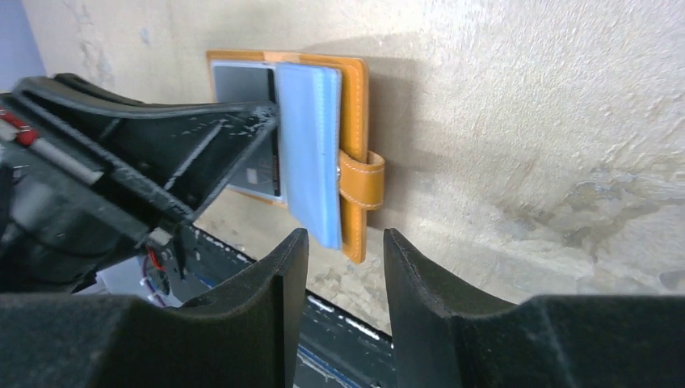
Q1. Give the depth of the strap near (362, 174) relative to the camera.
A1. Around 162mm

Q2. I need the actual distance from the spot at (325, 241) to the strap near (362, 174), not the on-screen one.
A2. Around 52mm

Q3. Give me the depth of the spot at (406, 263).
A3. Around 103mm

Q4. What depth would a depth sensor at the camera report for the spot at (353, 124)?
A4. Around 161mm

